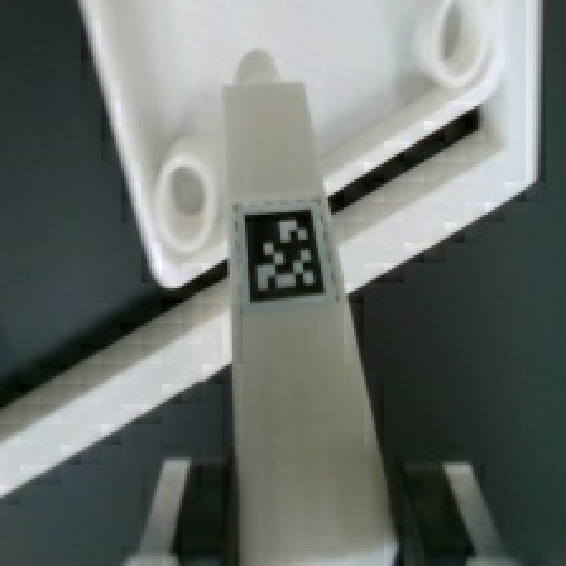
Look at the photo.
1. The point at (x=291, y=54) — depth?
24.3 centimetres
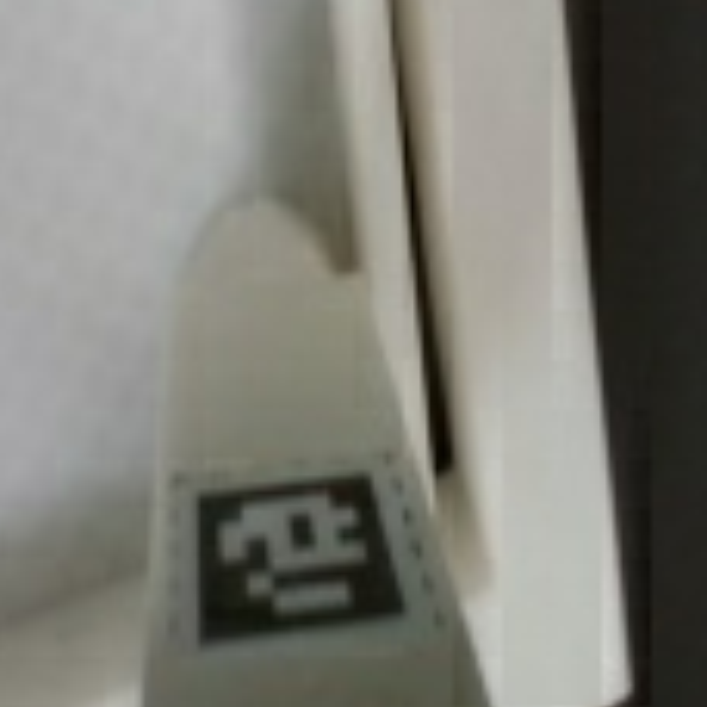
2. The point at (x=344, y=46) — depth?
16.1 centimetres
